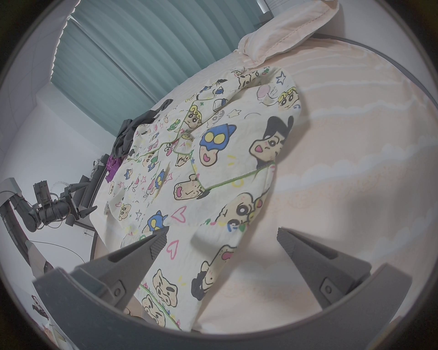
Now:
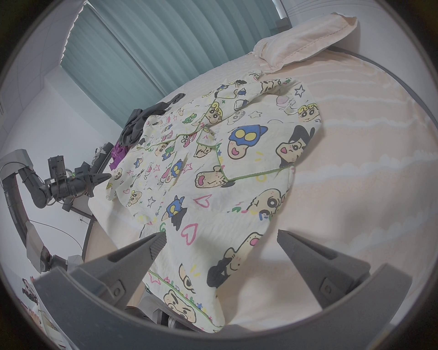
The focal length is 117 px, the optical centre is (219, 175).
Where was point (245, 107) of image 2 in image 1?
[225, 106]
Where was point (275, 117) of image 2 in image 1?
[255, 114]
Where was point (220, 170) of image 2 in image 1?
[196, 179]
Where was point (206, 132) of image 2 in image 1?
[184, 138]
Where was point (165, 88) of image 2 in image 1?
[156, 95]
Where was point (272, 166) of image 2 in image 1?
[248, 169]
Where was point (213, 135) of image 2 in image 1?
[192, 141]
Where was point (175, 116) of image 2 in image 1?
[161, 123]
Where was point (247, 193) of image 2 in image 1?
[220, 205]
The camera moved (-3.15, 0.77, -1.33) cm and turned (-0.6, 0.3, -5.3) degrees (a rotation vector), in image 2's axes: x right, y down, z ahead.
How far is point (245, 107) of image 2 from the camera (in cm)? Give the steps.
Match in image 1: (225, 106)
Lens distortion: too large to triangulate
Depth by eye: about 21.6 cm
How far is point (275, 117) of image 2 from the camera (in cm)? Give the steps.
Match in image 1: (255, 114)
Lens distortion: too large to triangulate
Depth by eye: about 16.1 cm
